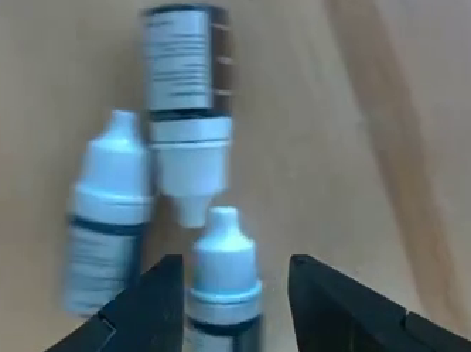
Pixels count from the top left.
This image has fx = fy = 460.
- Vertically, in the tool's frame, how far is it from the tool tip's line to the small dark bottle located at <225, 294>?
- 0.1 centimeters down
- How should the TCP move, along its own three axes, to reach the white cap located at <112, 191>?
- 3.1 centimeters left, 2.1 centimeters up and 0.2 centimeters forward
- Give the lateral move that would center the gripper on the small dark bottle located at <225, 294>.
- 0.5 centimeters left
